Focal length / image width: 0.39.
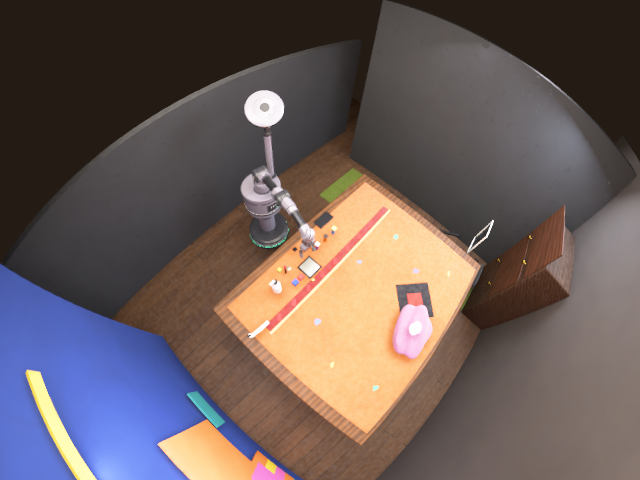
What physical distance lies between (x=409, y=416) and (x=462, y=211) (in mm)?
2425

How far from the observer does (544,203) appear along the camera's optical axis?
180.6cm

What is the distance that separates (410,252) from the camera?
6.774 feet

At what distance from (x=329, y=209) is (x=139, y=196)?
5.605 feet

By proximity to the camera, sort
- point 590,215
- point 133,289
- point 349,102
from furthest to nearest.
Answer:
point 349,102 > point 133,289 > point 590,215

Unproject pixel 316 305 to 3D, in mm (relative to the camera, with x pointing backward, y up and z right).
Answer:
(-1797, -481, -26)

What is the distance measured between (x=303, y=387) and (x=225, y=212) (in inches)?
86.96

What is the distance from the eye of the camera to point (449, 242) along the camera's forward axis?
7.083 feet

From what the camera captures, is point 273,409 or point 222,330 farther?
point 222,330

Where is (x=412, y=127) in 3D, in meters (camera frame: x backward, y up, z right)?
(-2.491, 1.265, 1.040)

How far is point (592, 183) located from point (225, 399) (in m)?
4.041

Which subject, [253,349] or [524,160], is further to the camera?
[524,160]

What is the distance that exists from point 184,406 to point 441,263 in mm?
2433

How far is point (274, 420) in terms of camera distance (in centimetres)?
193.0

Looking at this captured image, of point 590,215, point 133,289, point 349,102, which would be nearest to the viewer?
point 590,215

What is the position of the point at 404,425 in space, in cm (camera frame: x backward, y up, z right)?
(-195.3, -188.1, 85.7)

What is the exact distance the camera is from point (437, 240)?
2.146 m

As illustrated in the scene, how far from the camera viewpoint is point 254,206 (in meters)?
2.017

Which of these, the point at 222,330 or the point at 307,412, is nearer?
the point at 307,412

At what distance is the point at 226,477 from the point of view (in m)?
0.925

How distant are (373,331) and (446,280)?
2.645 feet

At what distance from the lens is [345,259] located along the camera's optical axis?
78.36 inches

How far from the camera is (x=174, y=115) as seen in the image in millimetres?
1550
